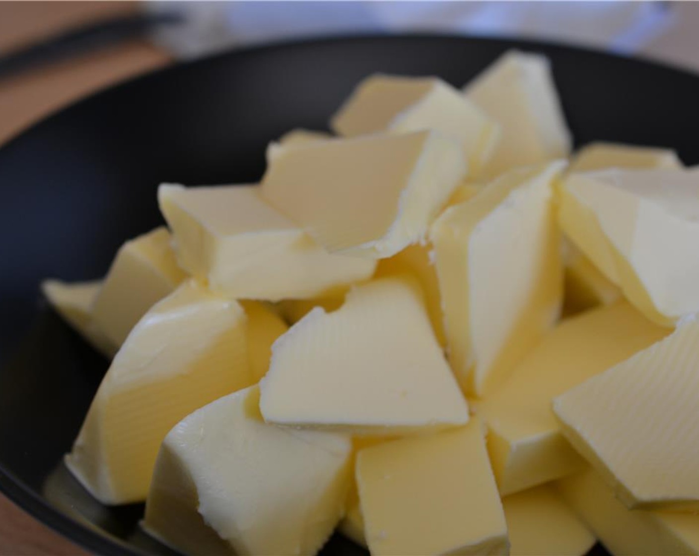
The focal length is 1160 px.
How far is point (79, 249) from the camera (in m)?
0.248
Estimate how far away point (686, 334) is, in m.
0.203
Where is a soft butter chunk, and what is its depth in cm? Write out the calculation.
Pixel: (499, 273)
Endpoints: (476, 393), (520, 169)
Size in pixels = sqrt((520 - 476)**2 + (393 - 169)**2) = 228 px
Physical size ~ 4.3 cm
Depth = focal length * physical size / size in pixels = 1160 * 4.3 / 228 = 21.9 cm
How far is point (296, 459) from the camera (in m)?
0.197
